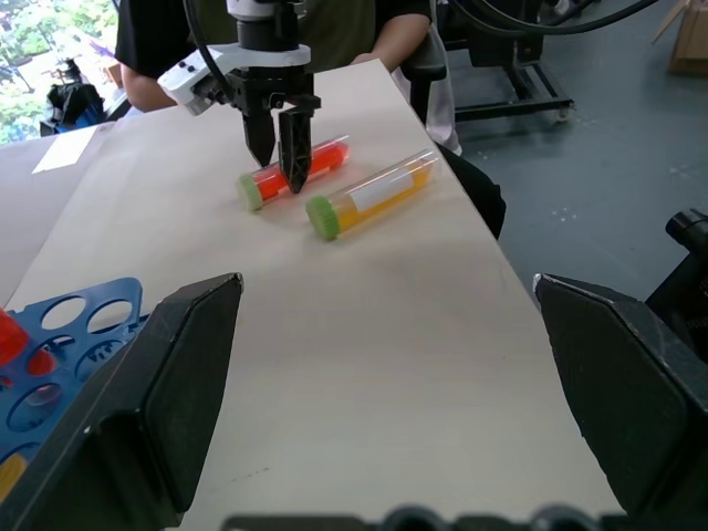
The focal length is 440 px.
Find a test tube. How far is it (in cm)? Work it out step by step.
Pixel: (335, 212)
Opposite edges: (369, 177), (384, 209)
Size in the image = sqrt((384 - 369)**2 + (209 - 177)**2) = 35 px
True size ~ 3.0 cm
Depth = focal length * true size / size in the image = 440 * 3.0 / 35 = 37.7 cm
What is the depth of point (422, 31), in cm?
85.5
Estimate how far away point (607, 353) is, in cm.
7.6
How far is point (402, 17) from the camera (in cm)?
85.2
